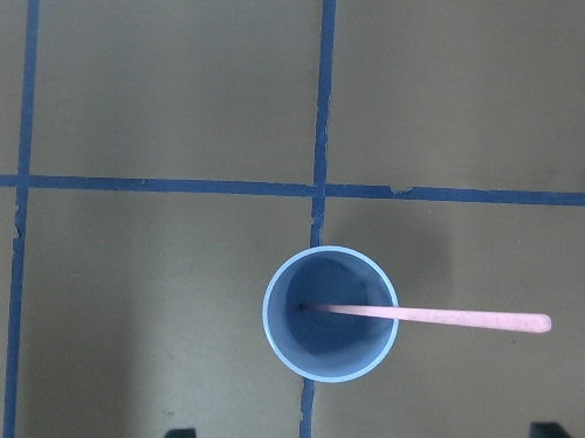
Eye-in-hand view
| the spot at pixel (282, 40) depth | 17in |
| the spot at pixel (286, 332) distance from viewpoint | 14in |
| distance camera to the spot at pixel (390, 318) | 12in |
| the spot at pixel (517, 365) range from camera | 16in |
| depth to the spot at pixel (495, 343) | 16in |
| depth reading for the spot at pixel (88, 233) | 17in |
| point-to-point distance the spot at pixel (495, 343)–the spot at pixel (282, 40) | 11in |
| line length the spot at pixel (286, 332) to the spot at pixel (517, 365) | 7in |
